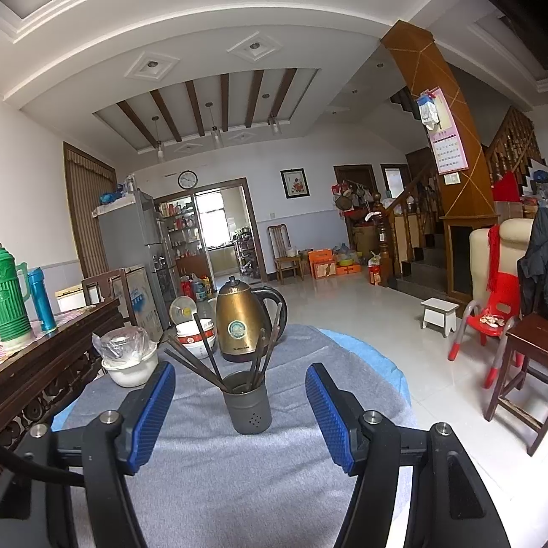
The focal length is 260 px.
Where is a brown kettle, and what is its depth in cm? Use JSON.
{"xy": [241, 312], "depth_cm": 70.9}
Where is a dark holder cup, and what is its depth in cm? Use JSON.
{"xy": [248, 409], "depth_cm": 41.3}
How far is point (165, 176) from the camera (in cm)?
450.7
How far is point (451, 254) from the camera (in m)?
1.646
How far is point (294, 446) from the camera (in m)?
0.375
